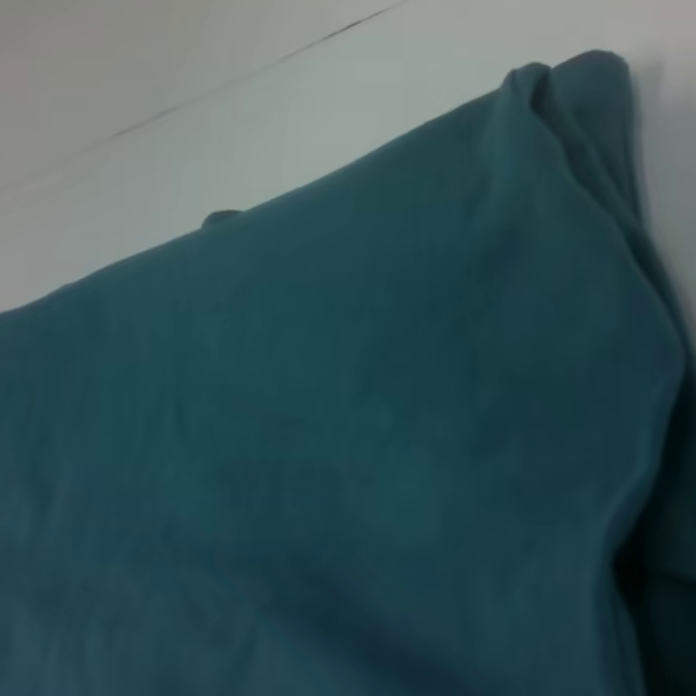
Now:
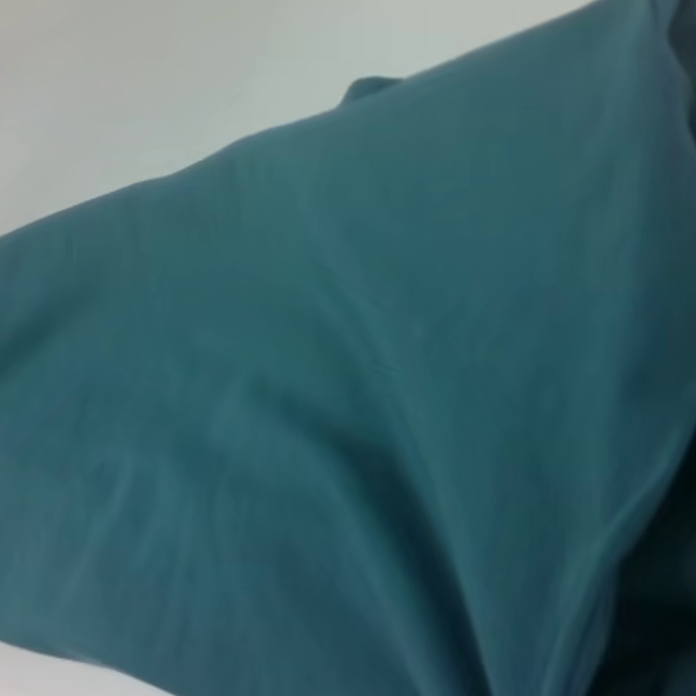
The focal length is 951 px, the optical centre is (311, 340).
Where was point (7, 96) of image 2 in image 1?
out of view
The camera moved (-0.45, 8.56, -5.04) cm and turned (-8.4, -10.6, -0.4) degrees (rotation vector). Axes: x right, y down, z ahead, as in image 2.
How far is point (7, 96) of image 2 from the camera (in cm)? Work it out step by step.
Match in image 1: out of view, so can't triangulate
Estimated depth ≈ 77.5 cm
